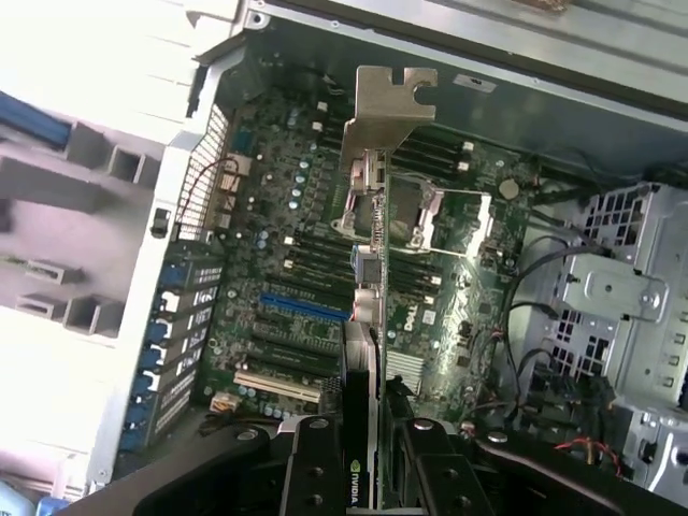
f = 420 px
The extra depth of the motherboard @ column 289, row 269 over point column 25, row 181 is 9.9cm.
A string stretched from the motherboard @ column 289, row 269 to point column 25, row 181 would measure 22.6cm.
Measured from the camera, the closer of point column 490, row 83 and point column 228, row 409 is point column 490, row 83.
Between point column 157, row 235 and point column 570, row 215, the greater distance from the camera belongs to point column 570, row 215.
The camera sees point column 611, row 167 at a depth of 40.6cm.
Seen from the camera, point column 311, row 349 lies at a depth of 42.4cm.
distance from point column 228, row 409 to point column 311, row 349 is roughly 9.5cm
